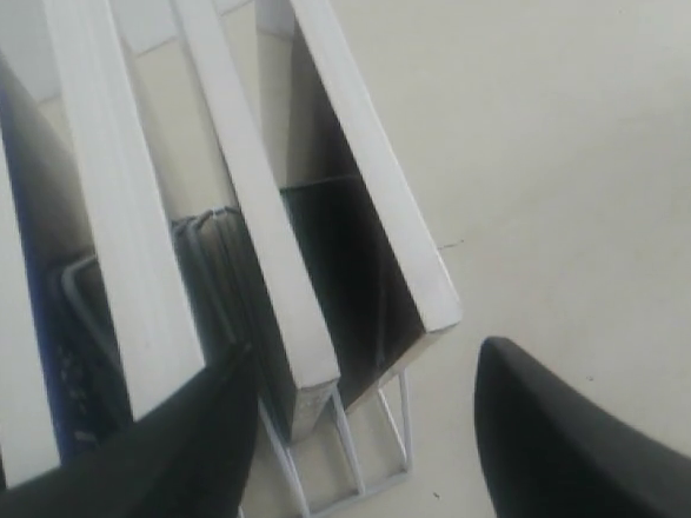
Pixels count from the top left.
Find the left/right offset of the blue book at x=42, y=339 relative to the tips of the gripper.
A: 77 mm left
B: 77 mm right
A
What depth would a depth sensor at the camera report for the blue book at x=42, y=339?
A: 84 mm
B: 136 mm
B
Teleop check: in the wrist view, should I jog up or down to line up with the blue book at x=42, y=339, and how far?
5 mm up
